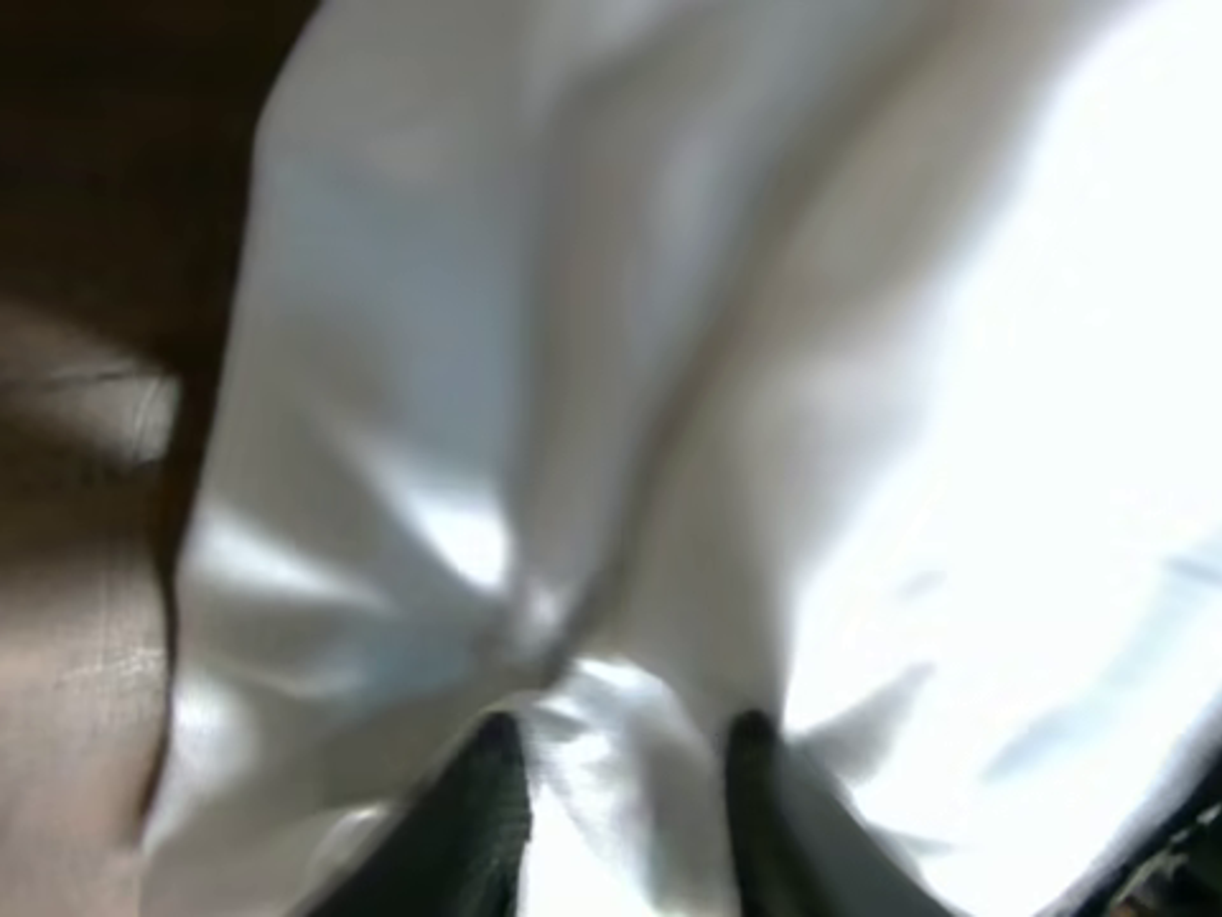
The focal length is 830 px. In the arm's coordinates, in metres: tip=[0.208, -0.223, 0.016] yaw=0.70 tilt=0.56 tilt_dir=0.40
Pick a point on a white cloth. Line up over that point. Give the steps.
White cloth: at (622, 755)
Where the gripper would land: (568, 674)
Offset right in the image ≈ 0.005 m
Offset up in the image ≈ -0.013 m
Image right, in the arm's axes = (cos(yaw), sin(yaw)) = (cos(0.70), sin(0.70)) = (0.765, 0.644)
Image up, in the arm's axes = (-sin(yaw), cos(yaw)) = (-0.644, 0.765)
Move = offset right × image right + offset up × image up = 0.005 × (0.765, 0.644) + (-0.013) × (-0.644, 0.765) = (0.012, -0.007) m
Target = tip + move = (0.208, -0.223) + (0.012, -0.007) = (0.220, -0.230) m
Length of the move = √(0.012² + (-0.007)²) = 0.014 m
Lined up before the move (within 0.02 m)? 0.014 < 0.02, so yes
